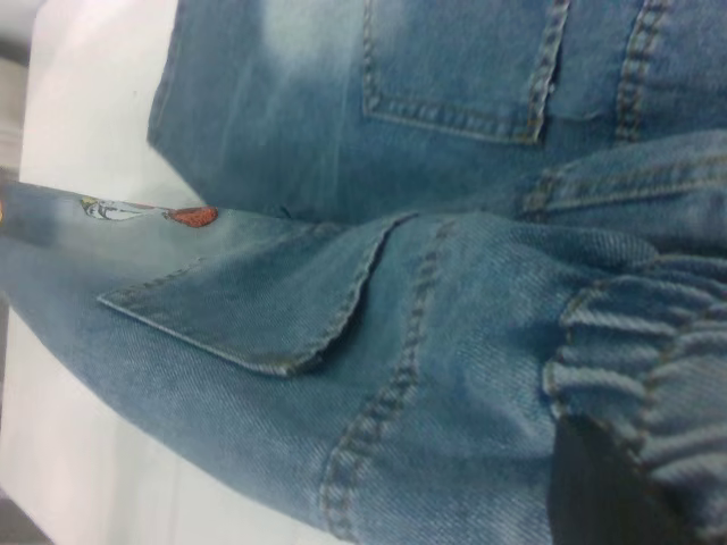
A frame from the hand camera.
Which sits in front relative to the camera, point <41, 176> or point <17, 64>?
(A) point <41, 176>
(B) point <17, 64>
(A)
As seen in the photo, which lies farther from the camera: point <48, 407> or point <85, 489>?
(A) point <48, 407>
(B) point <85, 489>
(A)
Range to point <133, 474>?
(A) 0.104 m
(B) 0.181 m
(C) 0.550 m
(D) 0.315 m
(C)
